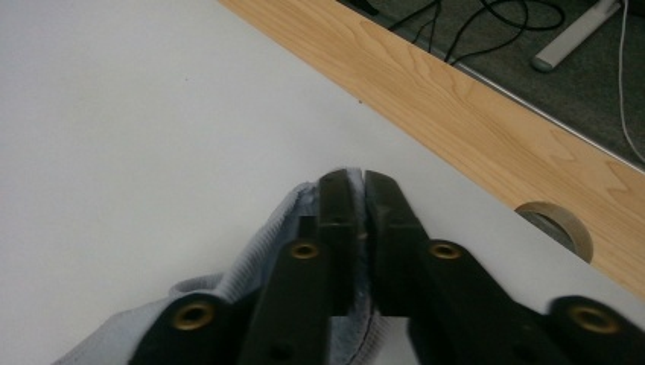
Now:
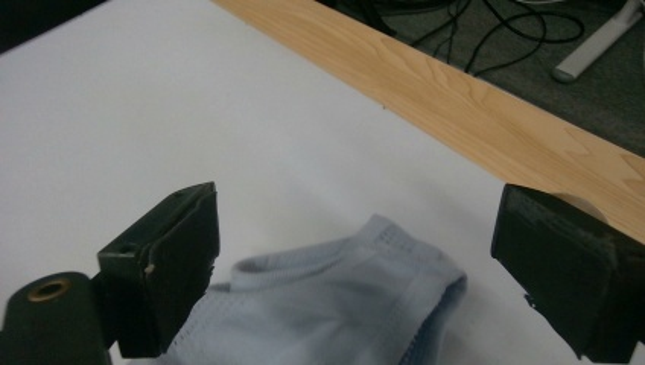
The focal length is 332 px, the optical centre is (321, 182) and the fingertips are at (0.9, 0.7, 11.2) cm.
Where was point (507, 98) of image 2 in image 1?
[491, 93]
